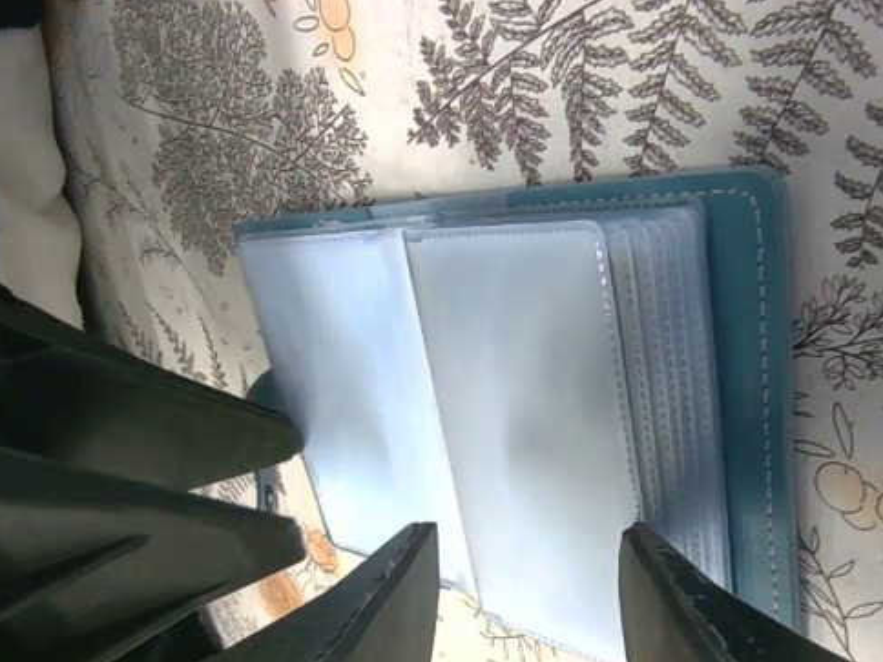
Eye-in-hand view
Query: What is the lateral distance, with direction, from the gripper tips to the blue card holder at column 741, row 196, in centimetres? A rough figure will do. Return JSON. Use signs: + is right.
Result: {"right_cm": 3}
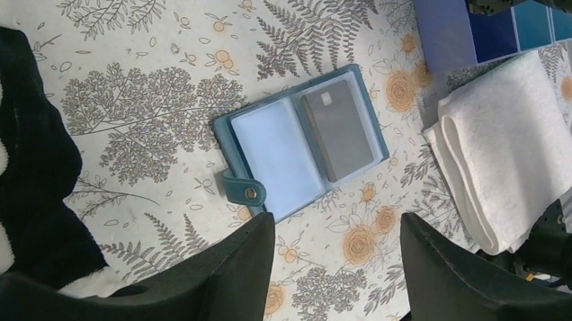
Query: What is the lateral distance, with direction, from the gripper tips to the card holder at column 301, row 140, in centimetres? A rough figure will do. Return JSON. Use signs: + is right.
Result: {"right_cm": -4}
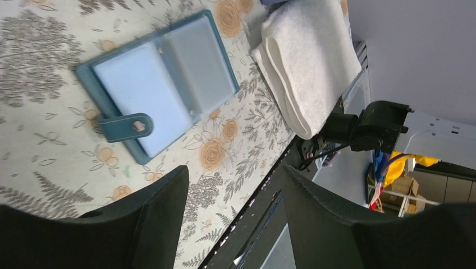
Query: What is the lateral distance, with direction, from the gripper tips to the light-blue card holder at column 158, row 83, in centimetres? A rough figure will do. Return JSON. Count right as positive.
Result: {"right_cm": -8}
